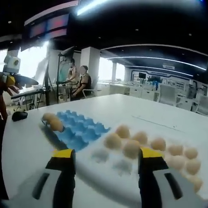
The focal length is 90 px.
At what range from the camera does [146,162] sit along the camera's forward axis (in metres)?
0.067

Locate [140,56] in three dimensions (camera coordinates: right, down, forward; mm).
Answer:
(2047, -2771, 4426)

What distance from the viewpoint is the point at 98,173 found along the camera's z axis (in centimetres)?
12.3

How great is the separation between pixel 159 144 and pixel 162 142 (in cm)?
1.1

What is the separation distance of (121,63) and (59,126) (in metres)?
6.414

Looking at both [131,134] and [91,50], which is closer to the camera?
[131,134]

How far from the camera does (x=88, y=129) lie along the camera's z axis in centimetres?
25.4

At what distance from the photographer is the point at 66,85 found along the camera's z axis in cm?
207.8

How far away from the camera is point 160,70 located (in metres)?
5.506

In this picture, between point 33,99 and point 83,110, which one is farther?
point 33,99

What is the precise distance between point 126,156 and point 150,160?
0.105 meters

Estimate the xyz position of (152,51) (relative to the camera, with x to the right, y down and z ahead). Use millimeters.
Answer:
(2353, -2589, 3467)

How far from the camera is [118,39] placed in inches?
119.28

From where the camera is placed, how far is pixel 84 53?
406.5 centimetres

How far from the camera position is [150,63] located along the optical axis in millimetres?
5316

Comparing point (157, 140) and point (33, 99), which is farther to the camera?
point (33, 99)

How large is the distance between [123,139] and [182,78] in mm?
8484
